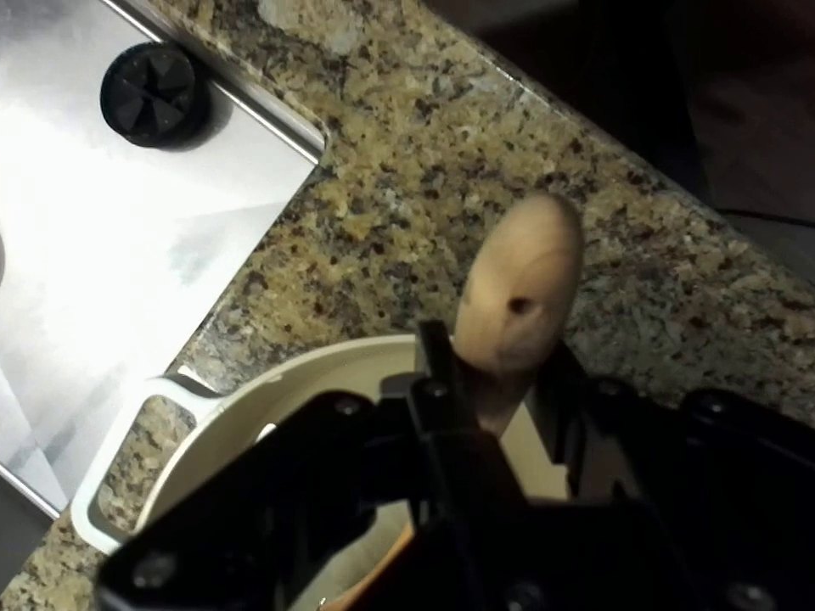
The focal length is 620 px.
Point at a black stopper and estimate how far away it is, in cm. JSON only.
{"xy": [152, 96], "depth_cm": 49.4}
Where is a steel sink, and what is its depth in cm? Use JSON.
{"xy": [85, 237], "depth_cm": 53.5}
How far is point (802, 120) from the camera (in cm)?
111.6
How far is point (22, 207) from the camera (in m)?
0.540
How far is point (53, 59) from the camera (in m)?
0.530
